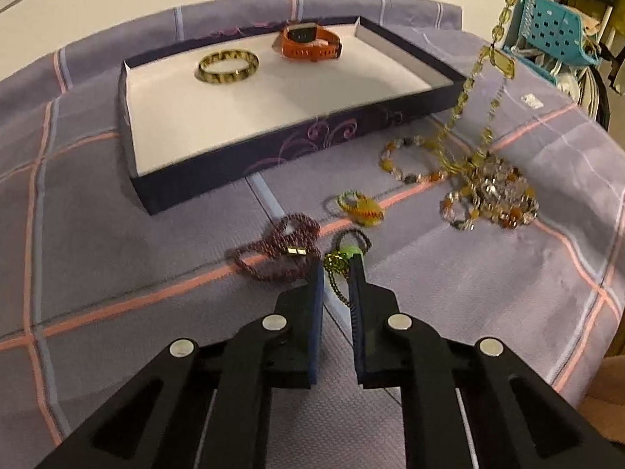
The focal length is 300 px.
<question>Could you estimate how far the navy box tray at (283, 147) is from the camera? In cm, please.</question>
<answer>Approximately 18.3 centimetres</answer>
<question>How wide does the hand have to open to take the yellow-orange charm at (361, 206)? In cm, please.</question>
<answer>Approximately 1.8 centimetres</answer>
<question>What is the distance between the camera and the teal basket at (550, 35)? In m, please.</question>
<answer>Approximately 0.615 metres</answer>
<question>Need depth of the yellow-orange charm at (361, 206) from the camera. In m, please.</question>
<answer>Approximately 0.170 metres</answer>
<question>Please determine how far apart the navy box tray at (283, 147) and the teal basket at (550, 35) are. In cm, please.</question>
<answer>Approximately 91.3 centimetres</answer>
